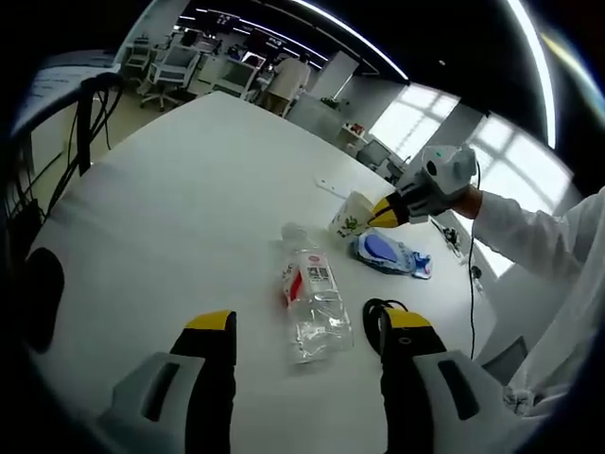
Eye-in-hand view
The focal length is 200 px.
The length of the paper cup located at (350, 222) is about 8.8 centimetres.
